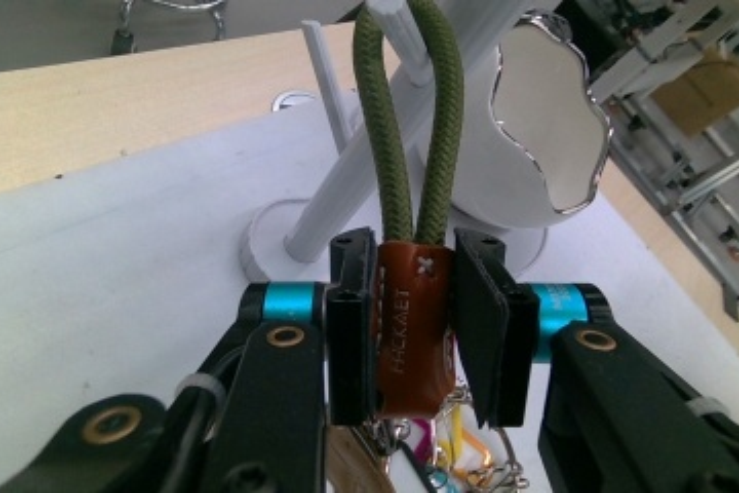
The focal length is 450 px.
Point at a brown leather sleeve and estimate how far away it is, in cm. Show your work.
Position in the image: (415, 342)
Endpoints: (414, 245), (414, 415)
Size in the image = 415 − 245 = 170 px
Actual size ≈ 3.6 cm
Depth = focal length × actual size ÷ size in the image = 450 × 3.6 ÷ 170 = 9.5 cm
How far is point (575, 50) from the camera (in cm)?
28.9
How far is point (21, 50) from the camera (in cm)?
92.4
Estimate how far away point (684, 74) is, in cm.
228.8
